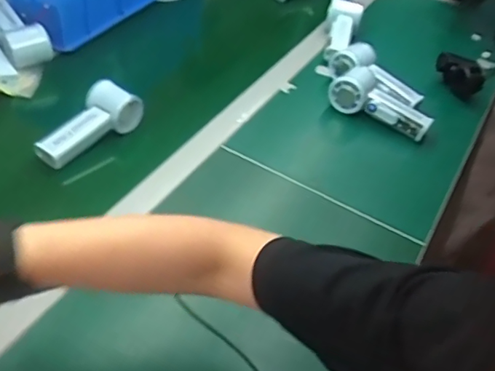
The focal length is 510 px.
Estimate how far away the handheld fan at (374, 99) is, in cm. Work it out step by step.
Edge pixels: (331, 81), (433, 120)
Physical size ≈ 16.4 cm
Apparent size = √((433 − 331)² + (120 − 81)²) = 109 px
Depth = focal length × physical size ÷ apparent size = 510 × 16.4 ÷ 109 = 76.7 cm
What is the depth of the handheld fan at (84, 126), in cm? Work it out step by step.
Edge pixels: (52, 168), (129, 92)
Physical size ≈ 14.1 cm
Apparent size = √((129 − 52)² + (168 − 92)²) = 108 px
Depth = focal length × physical size ÷ apparent size = 510 × 14.1 ÷ 108 = 66.6 cm
